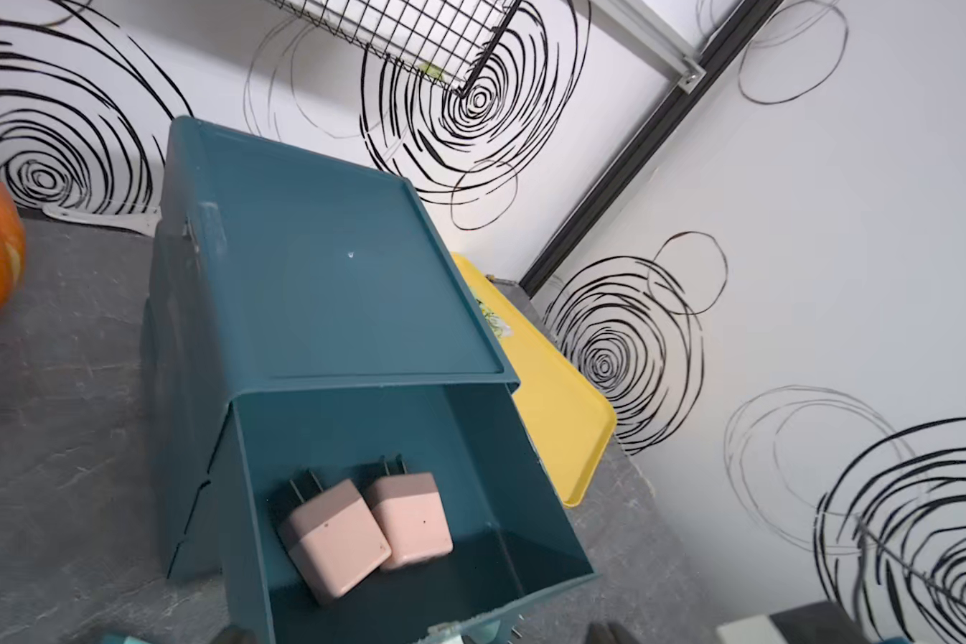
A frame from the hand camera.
Let's figure out how wide the dusty pink plug at column 331, row 535 is. Report lengths in centimeters. No need to be exact.
4
